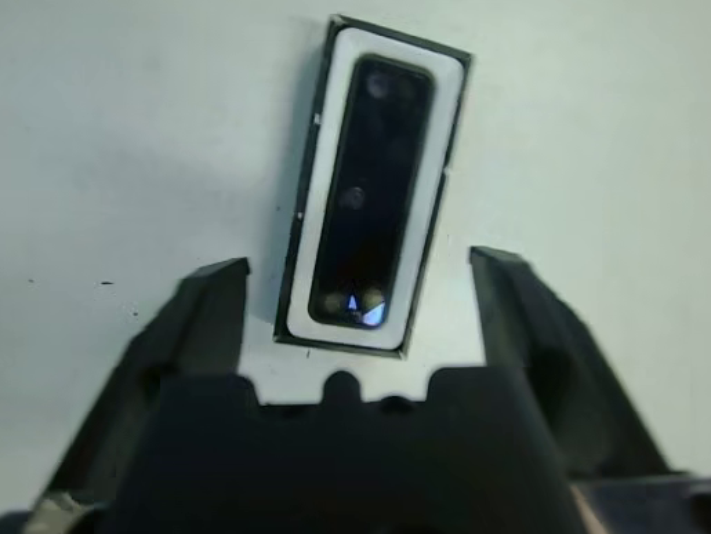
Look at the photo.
<question>Range to pixel (185, 157)?
a. 14.6 centimeters
b. 47.0 centimeters
c. 31.9 centimeters
d. 21.6 centimeters</question>
<answer>a. 14.6 centimeters</answer>
<question>Range to pixel (95, 62)?
a. 6.8 centimeters
b. 13.8 centimeters</question>
<answer>b. 13.8 centimeters</answer>
<question>Range to pixel (105, 300)?
a. 25.4 centimeters
b. 14.8 centimeters
c. 8.6 centimeters
d. 5.0 centimeters</question>
<answer>b. 14.8 centimeters</answer>
<question>Range to pixel (568, 180)?
a. 10.5 centimeters
b. 17.1 centimeters</question>
<answer>b. 17.1 centimeters</answer>
<question>Range to pixel (37, 407)?
a. 7.0 centimeters
b. 14.8 centimeters
c. 31.1 centimeters
d. 3.3 centimeters</question>
<answer>b. 14.8 centimeters</answer>
<question>Range to pixel (249, 232)?
a. 15.3 centimeters
b. 7.7 centimeters
c. 3.9 centimeters</question>
<answer>a. 15.3 centimeters</answer>
<question>Quick one: depth of pixel (706, 235)?
a. 18.6 centimeters
b. 29.1 centimeters
c. 45.5 centimeters</question>
<answer>a. 18.6 centimeters</answer>
<question>Distance of pixel (568, 180) relative to pixel (37, 407)?
a. 32.7 centimeters
b. 22.5 centimeters</question>
<answer>b. 22.5 centimeters</answer>
